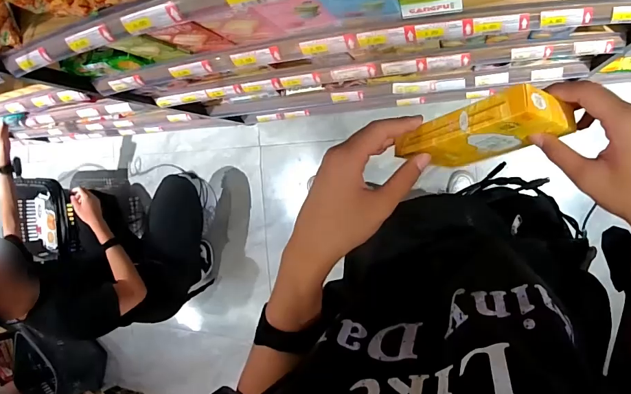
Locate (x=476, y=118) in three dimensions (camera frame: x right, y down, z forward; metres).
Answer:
(0.130, -0.061, 0.319)

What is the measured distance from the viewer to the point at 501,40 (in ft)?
2.394

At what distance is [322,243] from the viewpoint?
35.2 centimetres

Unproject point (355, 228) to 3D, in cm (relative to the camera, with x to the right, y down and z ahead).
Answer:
(3.3, 2.7, 35.6)

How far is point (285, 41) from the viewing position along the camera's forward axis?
2.159 feet

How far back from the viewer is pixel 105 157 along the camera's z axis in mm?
1876

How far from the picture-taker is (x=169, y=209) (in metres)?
1.333

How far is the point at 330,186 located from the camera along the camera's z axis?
1.159 feet

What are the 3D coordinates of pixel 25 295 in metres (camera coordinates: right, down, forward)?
(-0.879, 0.340, 1.042)

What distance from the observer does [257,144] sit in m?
1.636

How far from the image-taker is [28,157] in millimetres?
2156

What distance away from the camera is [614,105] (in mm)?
258

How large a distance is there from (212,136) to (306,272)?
148.1 centimetres
